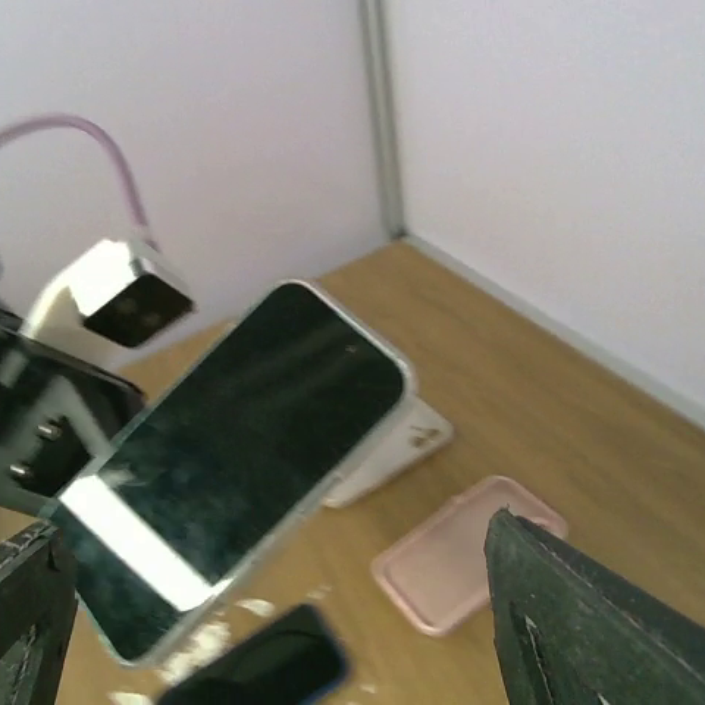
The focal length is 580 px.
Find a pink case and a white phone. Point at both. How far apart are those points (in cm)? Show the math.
Pink case: pixel (432, 573), depth: about 47.4 cm
White phone: pixel (240, 451), depth: about 21.6 cm
Difference in the image plane: about 20.3 cm
Depth difference = 47.4 - 21.6 = 25.8 cm
Straight-line distance = sqrt(difference in the image plane^2 + depth difference^2) = sqrt(20.3^2 + 25.8^2) = 32.8 cm
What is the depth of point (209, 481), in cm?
21.5
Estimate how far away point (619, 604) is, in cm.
6.2
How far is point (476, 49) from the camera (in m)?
0.61
